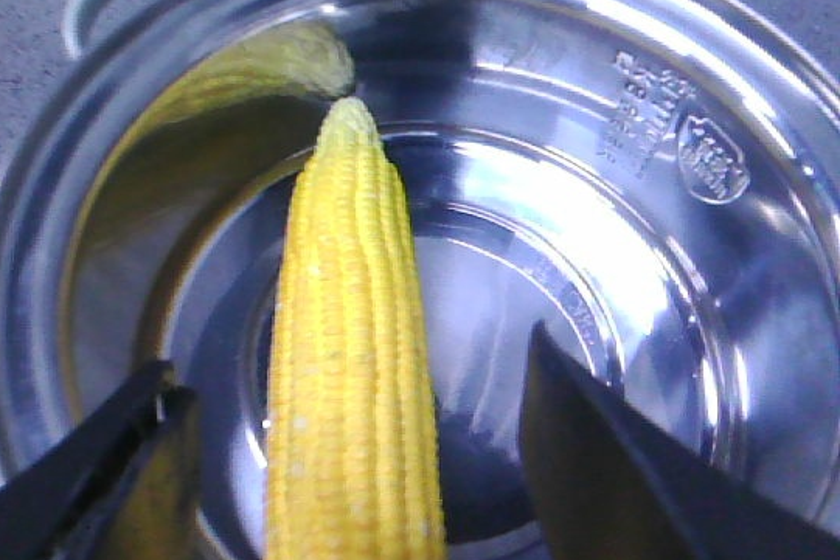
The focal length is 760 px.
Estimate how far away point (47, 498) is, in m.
0.08
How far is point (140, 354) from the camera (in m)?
0.24
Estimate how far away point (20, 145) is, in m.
0.21
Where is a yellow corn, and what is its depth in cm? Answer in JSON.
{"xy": [354, 514], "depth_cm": 19.1}
